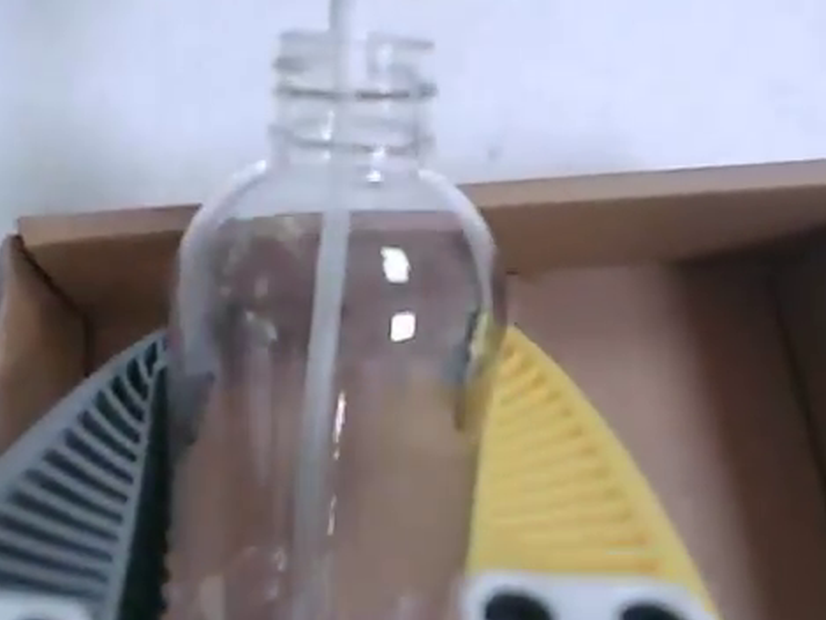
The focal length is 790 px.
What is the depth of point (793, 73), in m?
0.190
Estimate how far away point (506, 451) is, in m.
0.096
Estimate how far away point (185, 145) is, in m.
0.179
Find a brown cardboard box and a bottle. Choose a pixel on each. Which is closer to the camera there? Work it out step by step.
Brown cardboard box: at (693, 296), depth: about 17.0 cm
Bottle: at (395, 472), depth: about 9.2 cm
Depths: 9.2 < 17.0
Closer: bottle
